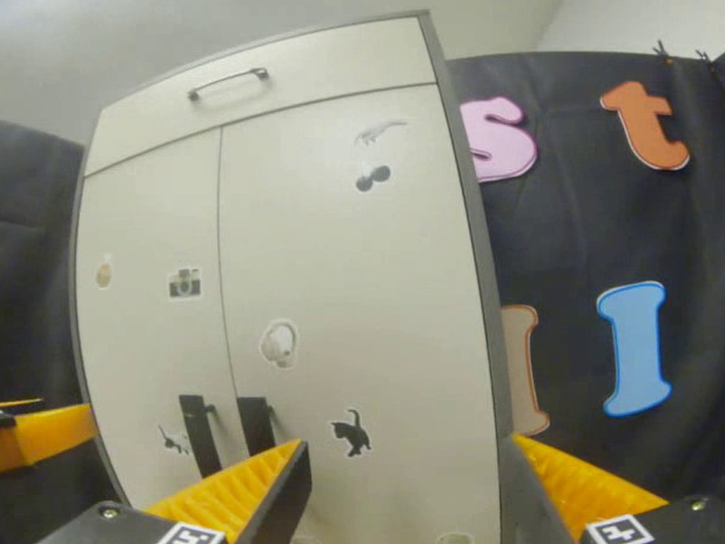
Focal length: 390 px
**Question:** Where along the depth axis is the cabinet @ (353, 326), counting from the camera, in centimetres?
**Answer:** 35.4 centimetres.

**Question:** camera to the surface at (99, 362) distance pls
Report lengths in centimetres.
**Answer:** 40.6 centimetres.

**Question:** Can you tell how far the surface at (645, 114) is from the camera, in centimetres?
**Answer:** 61.0 centimetres.

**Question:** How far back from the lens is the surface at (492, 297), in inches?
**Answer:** 13.1 inches.

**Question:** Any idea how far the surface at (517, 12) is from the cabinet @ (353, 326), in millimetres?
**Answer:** 2128 millimetres.

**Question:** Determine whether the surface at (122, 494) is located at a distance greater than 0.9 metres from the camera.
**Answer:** No.

